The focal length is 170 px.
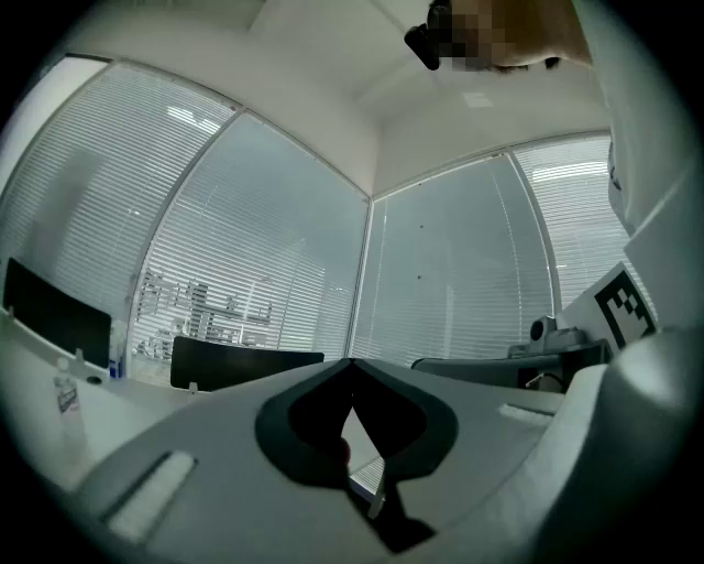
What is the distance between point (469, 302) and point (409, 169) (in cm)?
114.6

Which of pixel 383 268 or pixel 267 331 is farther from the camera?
pixel 383 268

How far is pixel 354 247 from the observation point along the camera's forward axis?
1.234 m

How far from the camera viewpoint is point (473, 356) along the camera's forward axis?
2.000 ft

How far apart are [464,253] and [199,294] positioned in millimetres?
1260

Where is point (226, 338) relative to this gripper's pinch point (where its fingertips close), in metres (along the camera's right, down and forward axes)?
(-0.570, 0.208, 0.503)

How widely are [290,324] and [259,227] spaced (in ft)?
1.748

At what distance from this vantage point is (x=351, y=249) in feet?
3.976

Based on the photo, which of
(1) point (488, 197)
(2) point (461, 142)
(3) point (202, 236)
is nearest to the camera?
(3) point (202, 236)

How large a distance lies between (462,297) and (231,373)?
114.4cm

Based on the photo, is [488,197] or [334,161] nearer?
[488,197]

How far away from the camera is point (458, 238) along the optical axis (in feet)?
2.640

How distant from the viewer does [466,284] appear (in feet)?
2.363

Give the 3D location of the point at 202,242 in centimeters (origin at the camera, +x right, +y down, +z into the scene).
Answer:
(-64.1, -16.1, 56.3)

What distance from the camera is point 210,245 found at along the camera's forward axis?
1.928ft

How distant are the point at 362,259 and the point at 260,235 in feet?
2.465

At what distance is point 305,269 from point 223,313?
0.481 m

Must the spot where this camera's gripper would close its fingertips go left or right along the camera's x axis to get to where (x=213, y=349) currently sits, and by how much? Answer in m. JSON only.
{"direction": "left", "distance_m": 0.595}

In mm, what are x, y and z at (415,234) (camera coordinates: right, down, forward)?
(408, -299, 1013)

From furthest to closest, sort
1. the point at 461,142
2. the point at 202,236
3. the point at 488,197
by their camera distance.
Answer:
the point at 461,142 > the point at 488,197 > the point at 202,236

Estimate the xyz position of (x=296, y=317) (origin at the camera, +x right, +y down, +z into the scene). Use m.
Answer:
(-0.307, 0.207, 0.878)

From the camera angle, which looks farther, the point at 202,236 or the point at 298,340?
the point at 298,340

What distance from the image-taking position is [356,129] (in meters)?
1.335

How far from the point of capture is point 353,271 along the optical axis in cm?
121.6

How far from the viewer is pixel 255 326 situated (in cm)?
71.9

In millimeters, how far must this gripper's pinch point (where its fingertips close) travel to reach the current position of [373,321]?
988

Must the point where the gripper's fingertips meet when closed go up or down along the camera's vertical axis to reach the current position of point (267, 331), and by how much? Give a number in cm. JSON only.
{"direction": "down", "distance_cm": 20.1}
